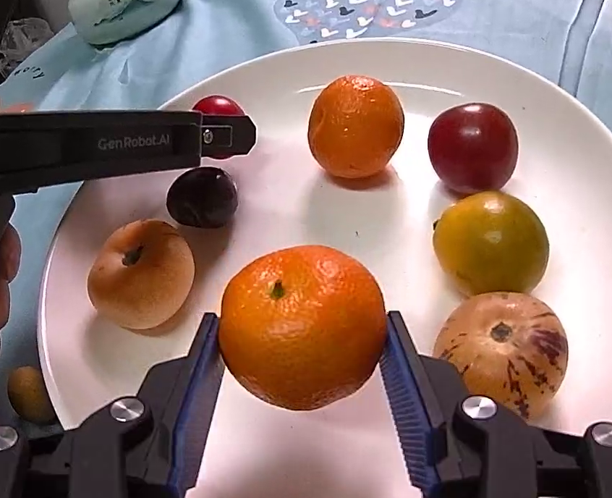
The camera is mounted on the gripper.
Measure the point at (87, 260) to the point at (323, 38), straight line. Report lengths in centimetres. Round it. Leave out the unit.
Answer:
24
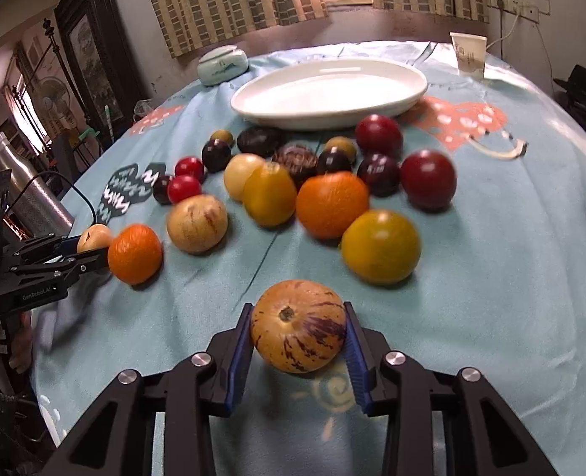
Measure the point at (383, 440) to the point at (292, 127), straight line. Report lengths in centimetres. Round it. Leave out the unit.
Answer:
26
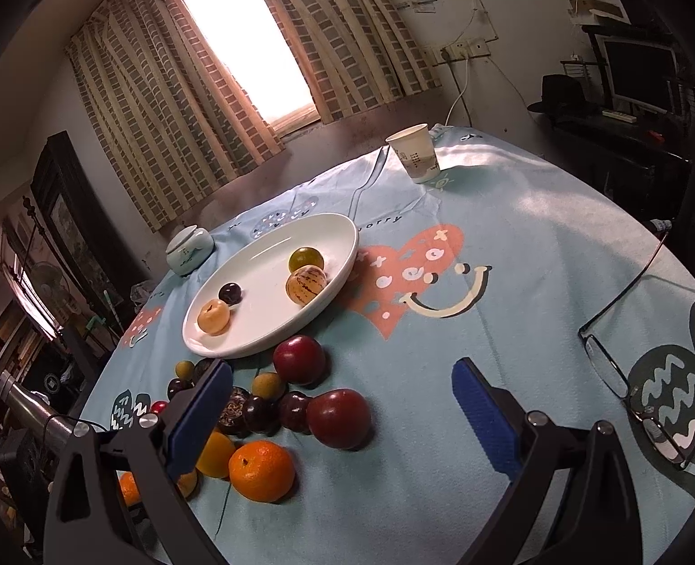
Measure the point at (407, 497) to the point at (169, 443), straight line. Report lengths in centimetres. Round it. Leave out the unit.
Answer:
12
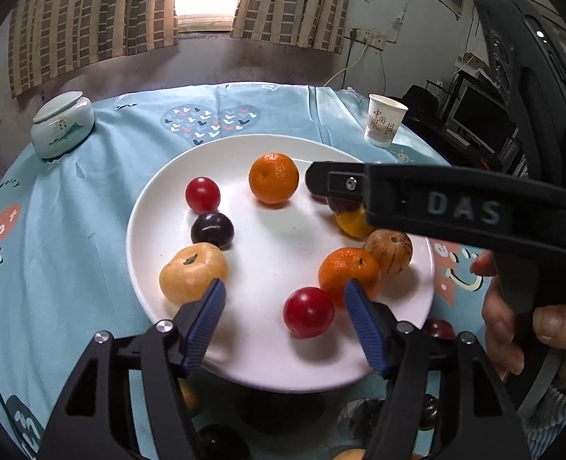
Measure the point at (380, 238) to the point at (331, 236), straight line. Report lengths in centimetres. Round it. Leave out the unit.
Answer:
5
